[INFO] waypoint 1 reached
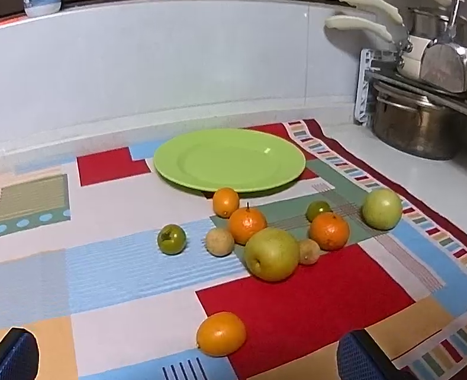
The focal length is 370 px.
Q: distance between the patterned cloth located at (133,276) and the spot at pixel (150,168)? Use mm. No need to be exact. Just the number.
237
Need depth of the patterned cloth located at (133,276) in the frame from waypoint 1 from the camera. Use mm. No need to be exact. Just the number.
328
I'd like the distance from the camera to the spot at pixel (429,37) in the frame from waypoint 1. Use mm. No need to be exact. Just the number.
560
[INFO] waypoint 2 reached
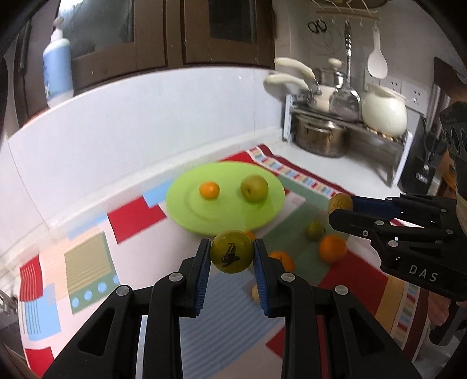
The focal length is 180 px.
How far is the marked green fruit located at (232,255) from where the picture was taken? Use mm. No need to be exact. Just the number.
103
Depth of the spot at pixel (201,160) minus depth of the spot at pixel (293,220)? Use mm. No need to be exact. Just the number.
118
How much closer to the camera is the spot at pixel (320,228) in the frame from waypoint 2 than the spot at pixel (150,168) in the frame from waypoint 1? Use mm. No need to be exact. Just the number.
290
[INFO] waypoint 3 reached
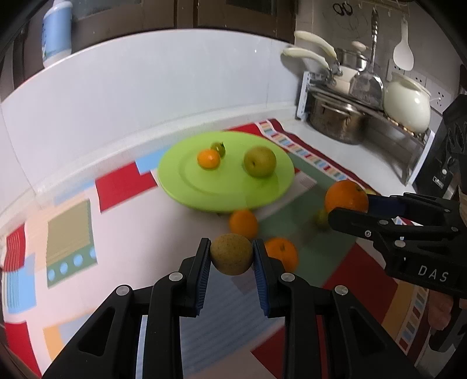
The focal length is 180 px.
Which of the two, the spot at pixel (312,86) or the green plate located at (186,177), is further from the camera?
spot at pixel (312,86)
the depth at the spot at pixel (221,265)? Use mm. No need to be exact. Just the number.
100
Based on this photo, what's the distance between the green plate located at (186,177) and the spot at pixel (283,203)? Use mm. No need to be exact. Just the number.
150
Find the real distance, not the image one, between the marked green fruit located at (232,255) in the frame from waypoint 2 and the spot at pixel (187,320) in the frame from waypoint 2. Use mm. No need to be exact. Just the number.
134
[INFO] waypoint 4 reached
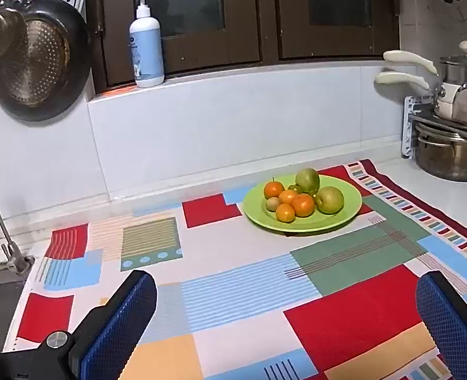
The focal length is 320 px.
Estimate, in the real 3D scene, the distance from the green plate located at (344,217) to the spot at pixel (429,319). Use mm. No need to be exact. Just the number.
432
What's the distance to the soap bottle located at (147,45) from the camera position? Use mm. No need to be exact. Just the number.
531
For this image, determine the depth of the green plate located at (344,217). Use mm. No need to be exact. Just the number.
501
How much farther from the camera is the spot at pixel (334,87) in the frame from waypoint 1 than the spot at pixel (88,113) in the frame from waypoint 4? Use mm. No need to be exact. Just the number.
176
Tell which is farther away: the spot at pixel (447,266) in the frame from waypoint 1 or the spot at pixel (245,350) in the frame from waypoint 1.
spot at pixel (447,266) in the frame from waypoint 1
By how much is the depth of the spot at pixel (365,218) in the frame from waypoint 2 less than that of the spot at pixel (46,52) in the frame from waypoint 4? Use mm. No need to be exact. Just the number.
337
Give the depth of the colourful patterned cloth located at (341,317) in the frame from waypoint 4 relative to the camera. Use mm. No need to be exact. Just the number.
335
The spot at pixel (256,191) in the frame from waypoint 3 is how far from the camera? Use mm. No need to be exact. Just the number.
249
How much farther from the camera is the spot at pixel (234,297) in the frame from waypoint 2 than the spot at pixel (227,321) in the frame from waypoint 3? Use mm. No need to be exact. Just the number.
54
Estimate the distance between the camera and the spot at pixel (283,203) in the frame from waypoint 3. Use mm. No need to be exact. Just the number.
246
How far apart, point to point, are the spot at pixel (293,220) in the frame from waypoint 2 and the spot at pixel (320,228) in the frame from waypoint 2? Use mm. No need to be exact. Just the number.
56
